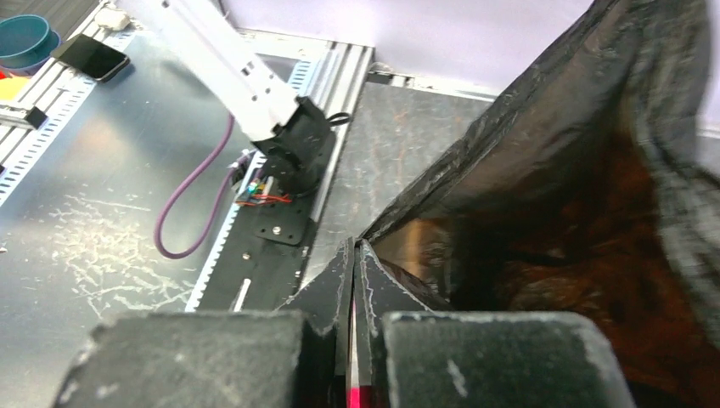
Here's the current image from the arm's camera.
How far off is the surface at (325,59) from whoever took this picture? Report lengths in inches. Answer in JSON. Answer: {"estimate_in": 26.4}
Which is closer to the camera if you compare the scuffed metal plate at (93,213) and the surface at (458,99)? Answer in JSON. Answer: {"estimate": "scuffed metal plate at (93,213)"}
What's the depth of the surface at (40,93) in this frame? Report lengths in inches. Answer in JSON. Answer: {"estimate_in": 25.4}
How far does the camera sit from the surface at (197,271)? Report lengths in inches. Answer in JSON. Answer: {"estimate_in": 19.1}
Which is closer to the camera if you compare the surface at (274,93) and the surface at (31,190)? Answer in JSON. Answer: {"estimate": "surface at (274,93)"}
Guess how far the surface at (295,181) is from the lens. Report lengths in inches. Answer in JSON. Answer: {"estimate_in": 19.2}
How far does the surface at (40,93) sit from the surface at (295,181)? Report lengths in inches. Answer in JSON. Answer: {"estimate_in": 21.0}
